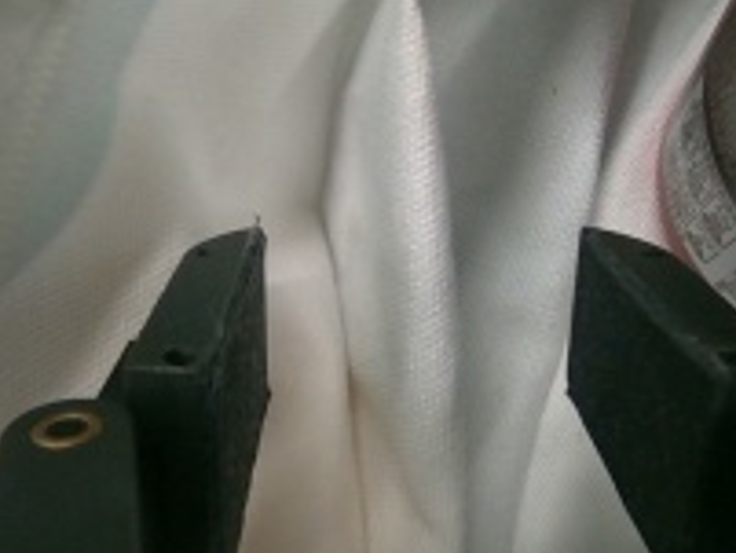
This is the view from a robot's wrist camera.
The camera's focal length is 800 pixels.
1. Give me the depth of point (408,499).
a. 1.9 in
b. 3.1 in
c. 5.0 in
c
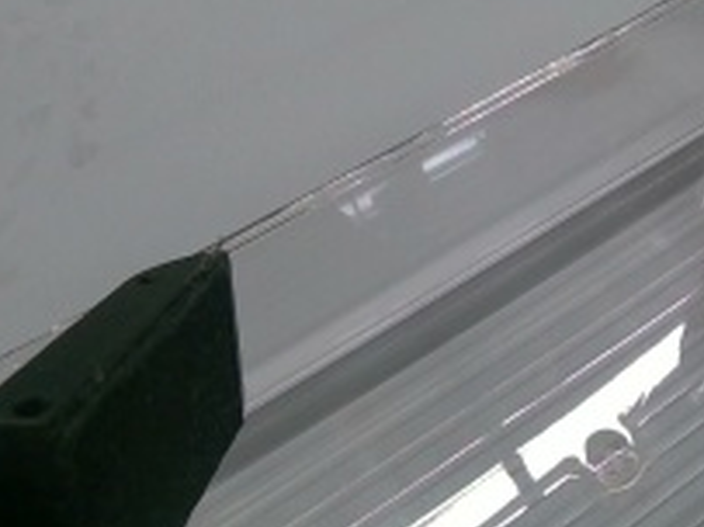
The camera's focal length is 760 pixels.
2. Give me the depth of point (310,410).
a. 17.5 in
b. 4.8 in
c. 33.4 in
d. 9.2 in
d
